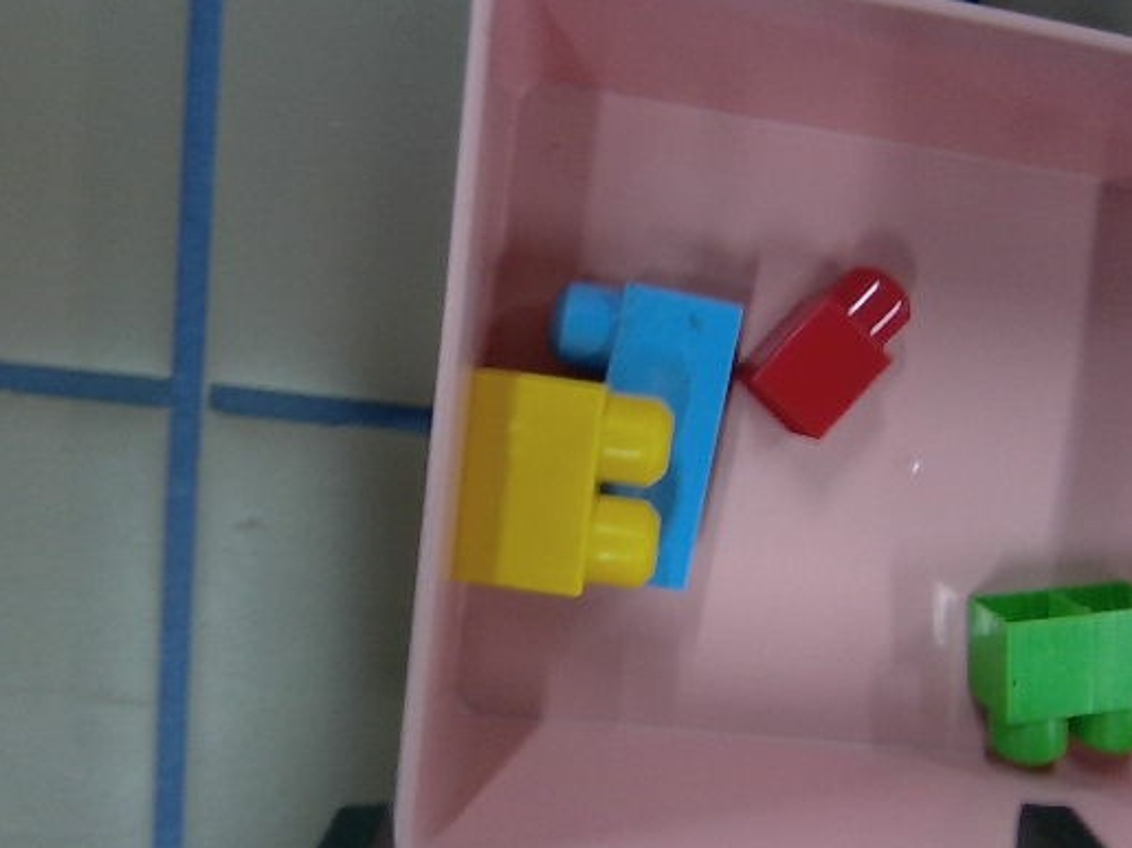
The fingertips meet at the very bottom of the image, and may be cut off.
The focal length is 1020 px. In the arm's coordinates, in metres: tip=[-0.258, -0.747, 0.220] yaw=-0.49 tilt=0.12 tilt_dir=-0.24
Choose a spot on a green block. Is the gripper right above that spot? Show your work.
Green block: pixel (1078, 657)
Spot straight below the gripper: (613, 593)
Error right in the picture ≈ 0.164 m
Error up in the picture ≈ -0.033 m
Picture right, in the arm's axes = (cos(yaw), sin(yaw)) = (cos(-0.49), sin(-0.49)) = (0.882, -0.471)
Picture up, in the arm's axes = (-sin(yaw), cos(yaw)) = (0.471, 0.882)
Move = error right × picture right + error up × picture up = 0.164 × (0.882, -0.471) + (-0.033) × (0.471, 0.882) = (0.129, -0.106) m
Goal = tip + move = (-0.258, -0.747) + (0.129, -0.106) = (-0.129, -0.853) m
Distance to move = √(0.129² + (-0.106)²) = 0.167 m
Lined up (within 0.02 m)? 0.167 ≥ 0.02, so no
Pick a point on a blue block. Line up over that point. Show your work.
Blue block: pixel (662, 341)
Spot straight below the gripper: (613, 593)
Error right in the picture ≈ 0.018 m
Error up in the picture ≈ 0.080 m
Picture right, in the arm's axes = (cos(yaw), sin(yaw)) = (cos(-0.49), sin(-0.49)) = (0.882, -0.471)
Picture up, in the arm's axes = (-sin(yaw), cos(yaw)) = (0.471, 0.882)
Move = error right × picture right + error up × picture up = 0.018 × (0.882, -0.471) + 0.080 × (0.471, 0.882) = (0.054, 0.062) m
Goal = tip + move = (-0.258, -0.747) + (0.054, 0.062) = (-0.204, -0.685) m
Distance to move = √(0.054² + 0.062²) = 0.082 m
Already lined up (within 0.02 m)? 0.082 ≥ 0.02, so no
